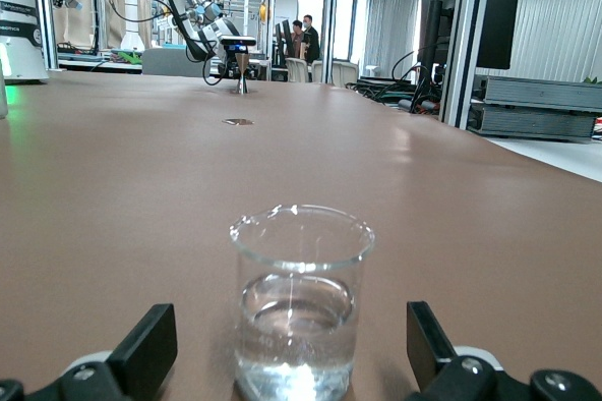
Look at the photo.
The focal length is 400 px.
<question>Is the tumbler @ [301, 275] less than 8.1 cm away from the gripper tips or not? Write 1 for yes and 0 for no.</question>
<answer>1</answer>
